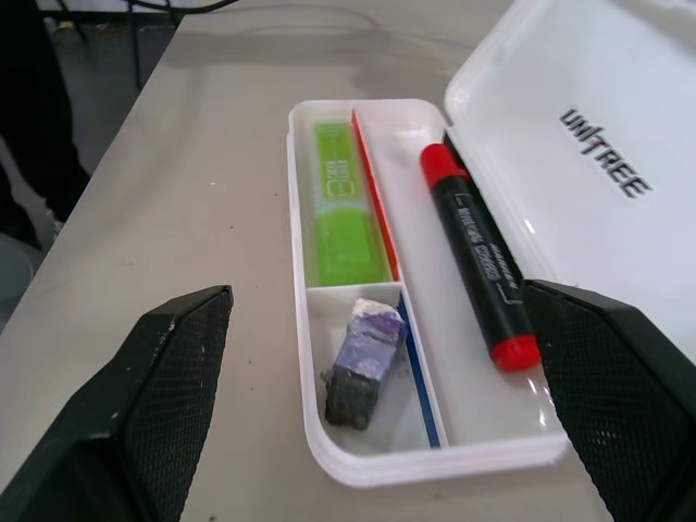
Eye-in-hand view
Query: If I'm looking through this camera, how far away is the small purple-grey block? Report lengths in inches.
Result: 6 inches.
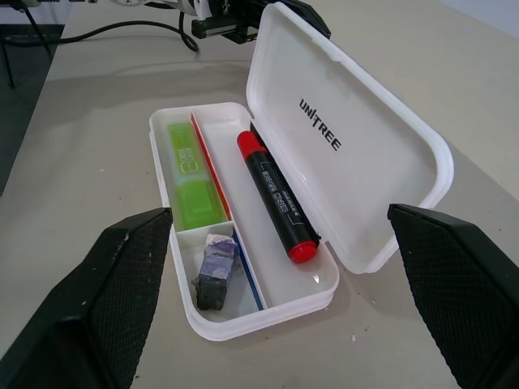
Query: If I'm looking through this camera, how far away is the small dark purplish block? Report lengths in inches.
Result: 7 inches.
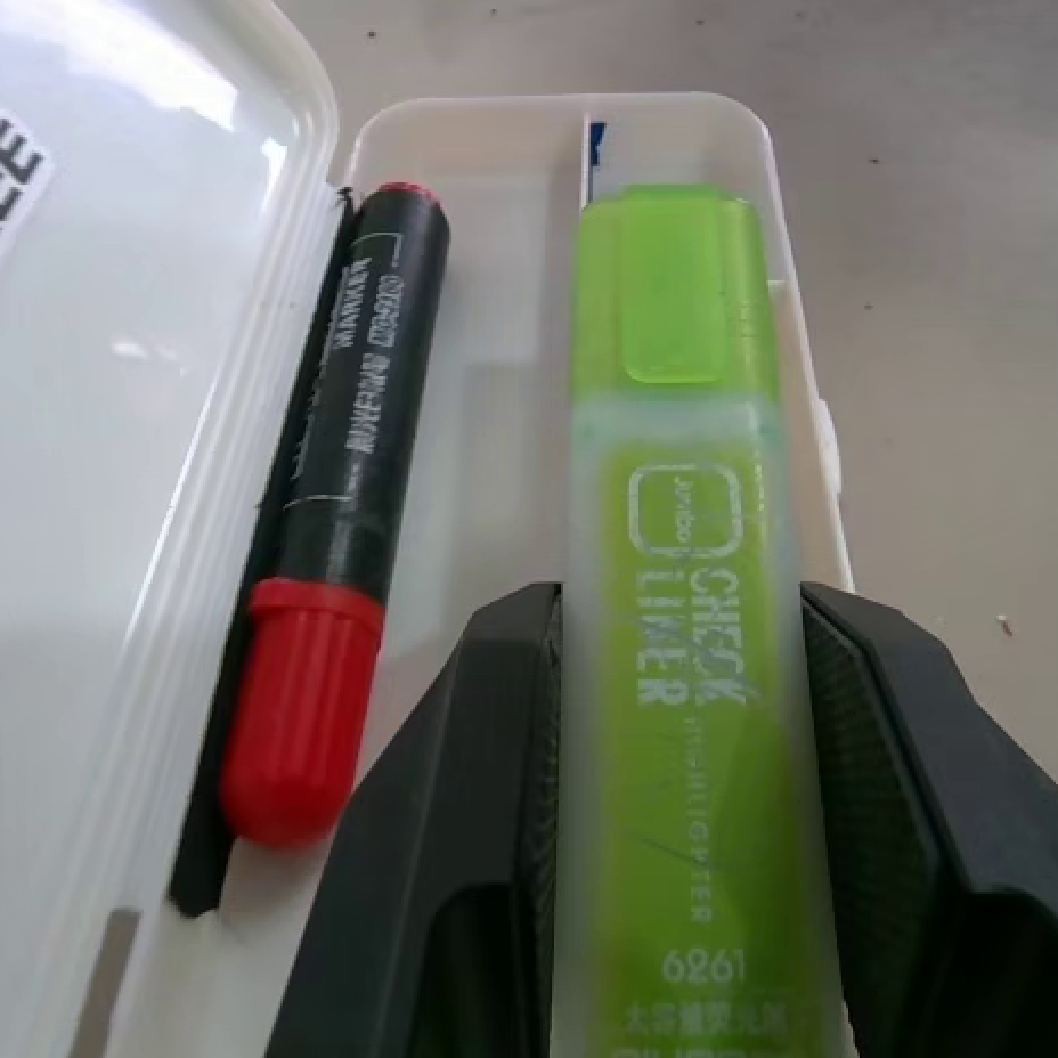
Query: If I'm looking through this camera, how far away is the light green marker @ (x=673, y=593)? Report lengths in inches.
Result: 3 inches.
